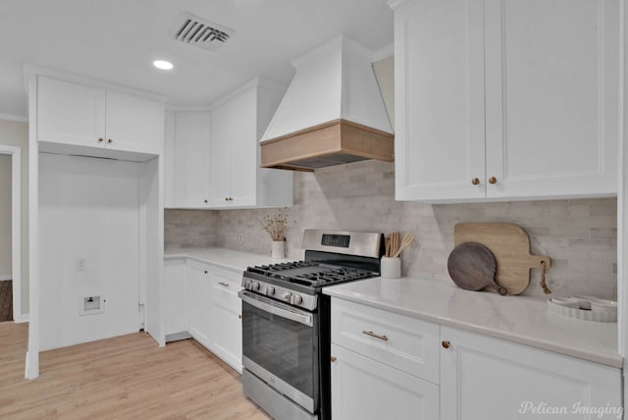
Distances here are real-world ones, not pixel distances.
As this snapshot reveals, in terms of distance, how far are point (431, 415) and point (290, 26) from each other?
6.98 ft

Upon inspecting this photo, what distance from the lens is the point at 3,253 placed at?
6625 mm

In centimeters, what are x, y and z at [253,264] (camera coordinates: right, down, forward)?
(-49, 44, 286)

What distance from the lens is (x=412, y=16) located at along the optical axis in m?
1.79

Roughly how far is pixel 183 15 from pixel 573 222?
2254 millimetres

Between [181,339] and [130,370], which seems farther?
[181,339]

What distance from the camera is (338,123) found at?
79.1 inches

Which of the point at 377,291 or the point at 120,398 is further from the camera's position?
the point at 120,398

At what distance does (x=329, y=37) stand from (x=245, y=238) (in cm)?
230

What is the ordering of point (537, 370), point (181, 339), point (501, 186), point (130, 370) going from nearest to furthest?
point (537, 370), point (501, 186), point (130, 370), point (181, 339)

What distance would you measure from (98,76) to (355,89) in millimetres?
2119

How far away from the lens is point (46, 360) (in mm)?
3043

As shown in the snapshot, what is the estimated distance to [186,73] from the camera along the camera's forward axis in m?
2.79

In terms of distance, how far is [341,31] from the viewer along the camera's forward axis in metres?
2.14

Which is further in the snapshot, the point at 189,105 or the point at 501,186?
the point at 189,105

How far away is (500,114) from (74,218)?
3.70 metres

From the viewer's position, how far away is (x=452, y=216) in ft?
6.64

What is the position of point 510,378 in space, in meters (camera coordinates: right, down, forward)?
(0.68, 0.58, 1.23)

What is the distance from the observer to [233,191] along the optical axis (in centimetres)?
324

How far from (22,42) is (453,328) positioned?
3.03 m

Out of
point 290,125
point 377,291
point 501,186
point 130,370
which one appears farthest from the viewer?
point 130,370

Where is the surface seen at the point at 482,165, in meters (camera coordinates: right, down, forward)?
(0.73, -0.19, 1.53)

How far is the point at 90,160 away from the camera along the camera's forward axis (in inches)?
138
